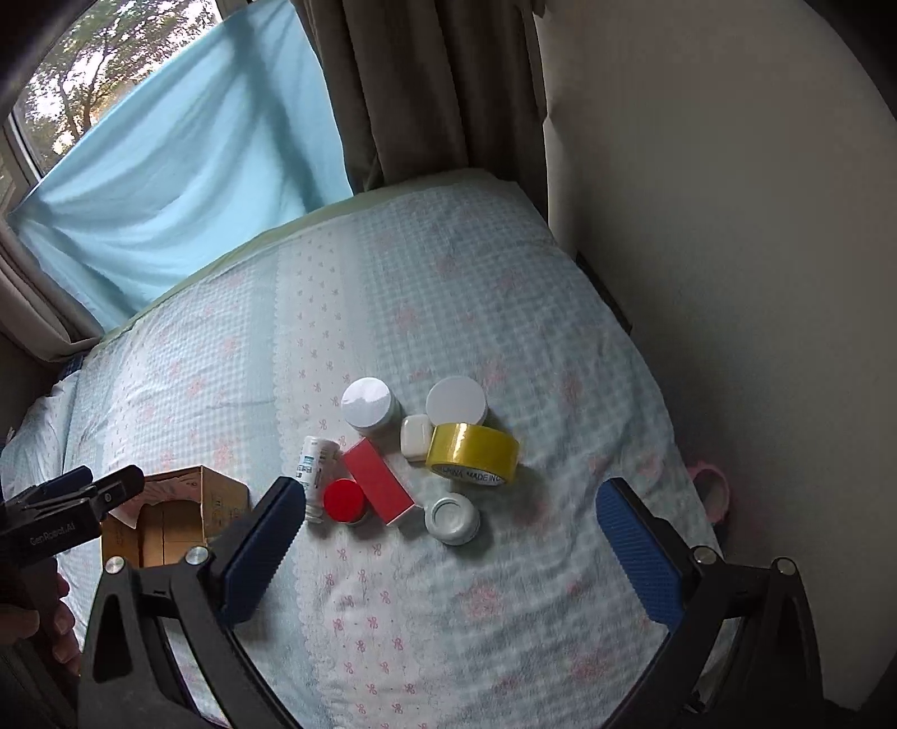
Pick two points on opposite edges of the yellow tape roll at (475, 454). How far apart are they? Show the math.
Physical size ≈ 8.9 cm
Edge pixels: (430, 445), (516, 461)
Size in pixels = sqrt((516 - 430)^2 + (461 - 445)^2) = 87 px
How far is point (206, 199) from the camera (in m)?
0.73
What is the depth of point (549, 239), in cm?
58.3
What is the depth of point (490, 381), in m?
0.45
